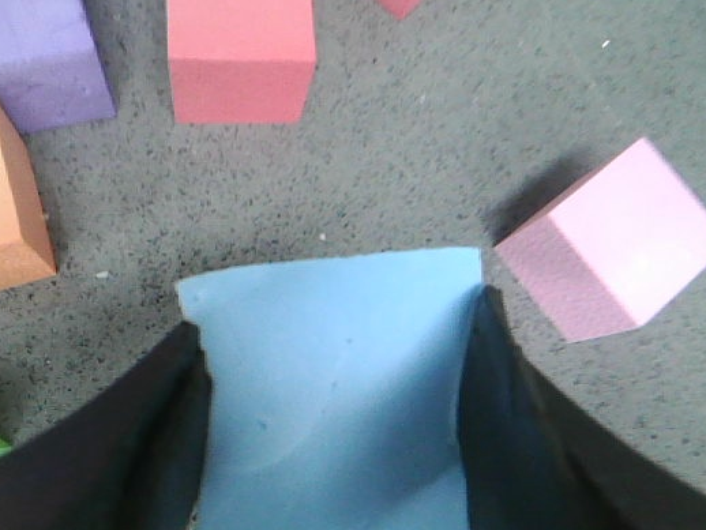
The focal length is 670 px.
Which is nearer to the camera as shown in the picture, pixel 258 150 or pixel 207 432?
pixel 207 432

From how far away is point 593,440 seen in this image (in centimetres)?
8.6

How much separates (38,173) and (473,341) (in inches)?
9.83

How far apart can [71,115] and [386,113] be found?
151 mm

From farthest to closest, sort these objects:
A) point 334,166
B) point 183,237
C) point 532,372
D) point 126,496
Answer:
point 334,166
point 183,237
point 532,372
point 126,496

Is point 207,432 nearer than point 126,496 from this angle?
No

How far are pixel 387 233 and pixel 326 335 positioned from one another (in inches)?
8.39

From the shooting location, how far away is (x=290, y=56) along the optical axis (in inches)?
10.78

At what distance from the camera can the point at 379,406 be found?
0.393ft

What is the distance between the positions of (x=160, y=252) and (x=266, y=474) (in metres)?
0.206

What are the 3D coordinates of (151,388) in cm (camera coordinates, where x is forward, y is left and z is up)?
(9.4, 2.8, -1.7)

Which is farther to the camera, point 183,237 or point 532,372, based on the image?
point 183,237

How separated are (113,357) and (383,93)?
184 mm

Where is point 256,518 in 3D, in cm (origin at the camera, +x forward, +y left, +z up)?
(11.8, 1.6, -4.3)

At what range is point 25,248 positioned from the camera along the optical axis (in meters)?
0.248

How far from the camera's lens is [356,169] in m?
0.333

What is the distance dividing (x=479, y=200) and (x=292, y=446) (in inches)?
9.59

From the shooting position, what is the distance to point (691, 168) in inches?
14.69

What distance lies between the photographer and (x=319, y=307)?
0.117m

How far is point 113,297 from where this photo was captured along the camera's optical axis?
29.7 centimetres

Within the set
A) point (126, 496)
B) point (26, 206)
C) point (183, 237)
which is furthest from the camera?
point (183, 237)

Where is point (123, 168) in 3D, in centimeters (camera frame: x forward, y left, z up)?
(31.0, 10.7, 4.5)

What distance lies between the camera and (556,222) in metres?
0.277
